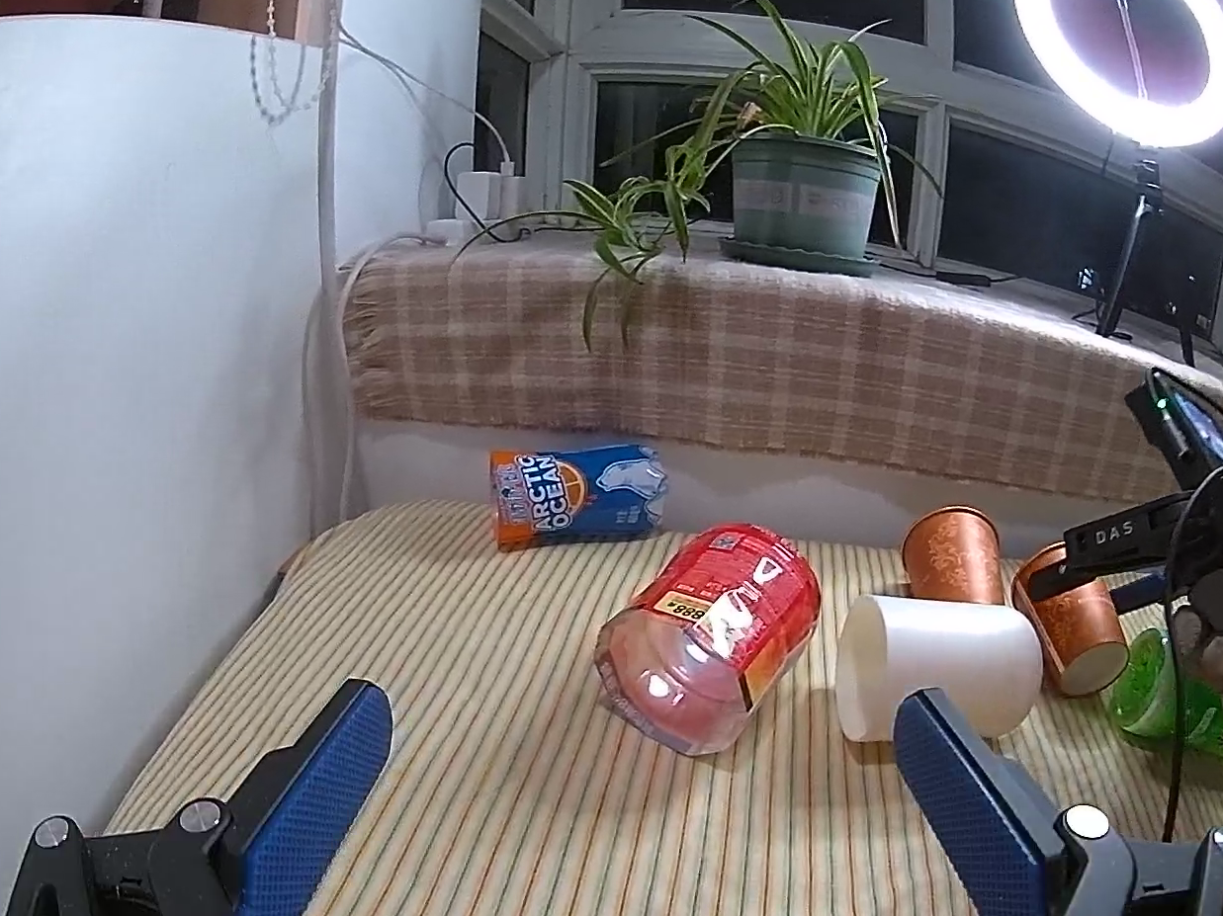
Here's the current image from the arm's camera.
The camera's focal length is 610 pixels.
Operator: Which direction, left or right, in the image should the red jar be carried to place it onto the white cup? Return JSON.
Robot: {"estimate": "right"}
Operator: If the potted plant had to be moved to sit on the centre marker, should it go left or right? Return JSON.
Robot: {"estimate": "left"}
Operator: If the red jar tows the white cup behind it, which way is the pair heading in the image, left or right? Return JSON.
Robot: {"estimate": "left"}
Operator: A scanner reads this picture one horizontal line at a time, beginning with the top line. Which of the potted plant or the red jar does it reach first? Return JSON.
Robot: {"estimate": "the potted plant"}
